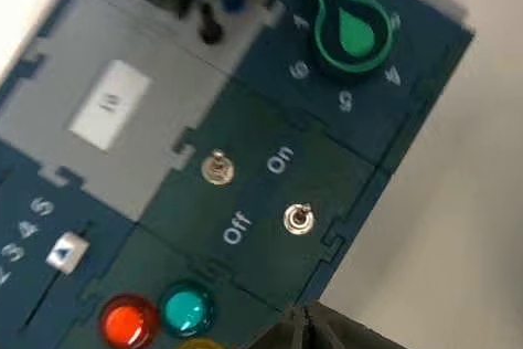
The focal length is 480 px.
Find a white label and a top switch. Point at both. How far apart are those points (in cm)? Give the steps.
White label: at (109, 104), depth ≈ 27.3 cm
Top switch: at (217, 168), depth ≈ 27.2 cm
Offset in the image plane ≈ 7.2 cm
Depth offset = 27.3 - 27.2 = 0.1 cm
Total distance = √(offset in the image plane² + depth offset²) = √(7.2² + 0.1²) = 7.2 cm
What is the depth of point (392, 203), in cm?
36.3
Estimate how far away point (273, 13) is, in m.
0.28
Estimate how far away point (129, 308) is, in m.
0.26
